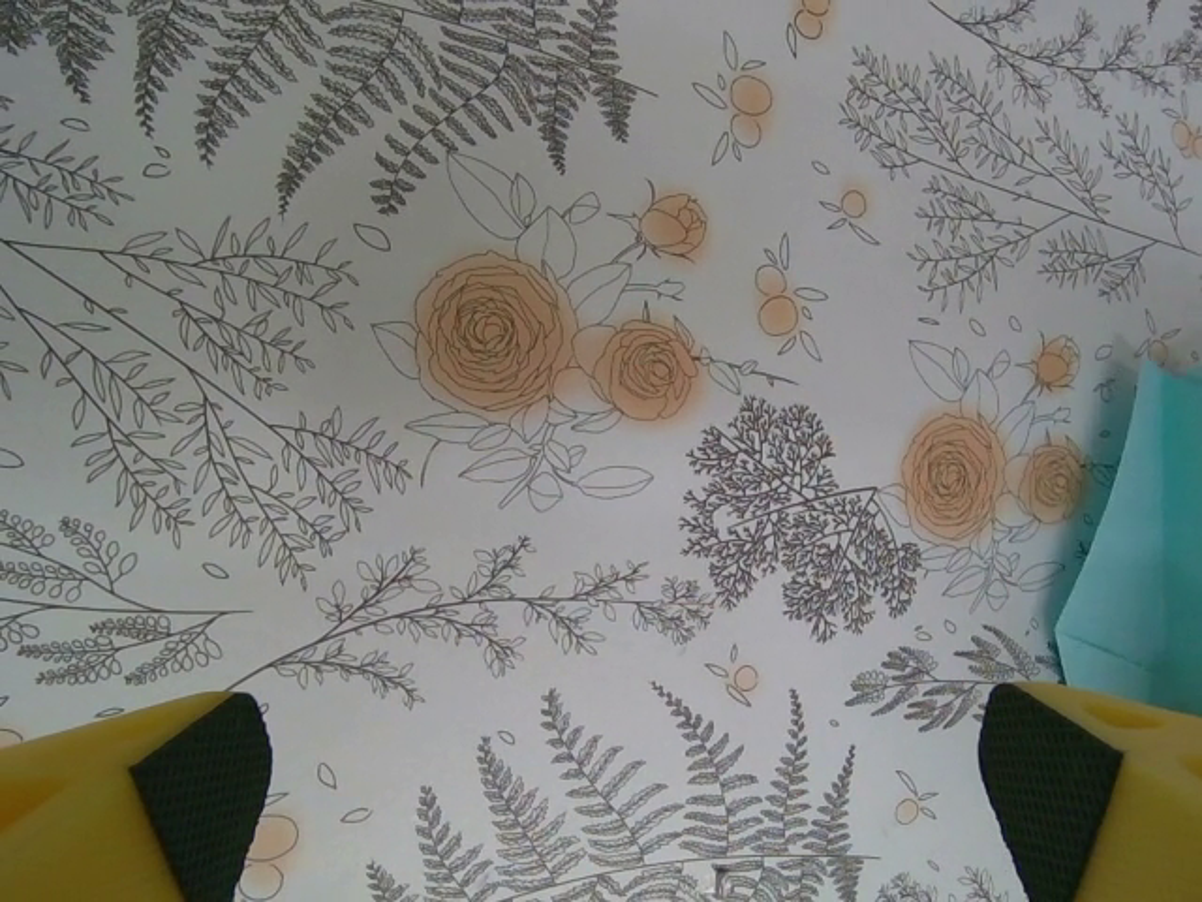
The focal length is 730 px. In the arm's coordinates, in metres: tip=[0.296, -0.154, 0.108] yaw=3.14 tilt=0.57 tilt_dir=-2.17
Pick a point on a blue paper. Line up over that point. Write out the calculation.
Blue paper: at (1129, 628)
Spot straight below the gripper: (491, 595)
Error right in the picture ≈ 0.219 m
Error up in the picture ≈ -0.028 m
Picture right, in the arm's axes = (cos(yaw), sin(yaw)) = (cos(3.14), sin(3.14)) = (-1.000, 0.002)
Picture up, in the arm's axes = (-sin(yaw), cos(yaw)) = (-0.002, -1.000)
Move = error right × picture right + error up × picture up = 0.219 × (-1.000, 0.002) + (-0.028) × (-0.002, -1.000) = (-0.219, 0.028) m
New position = tip + move = (0.296, -0.154) + (-0.219, 0.028) = (0.077, -0.126) m
Length of the move = √((-0.219)² + 0.028²) = 0.221 m
Lined up before the move (within 0.02 m)? 0.221 ≥ 0.02, so no
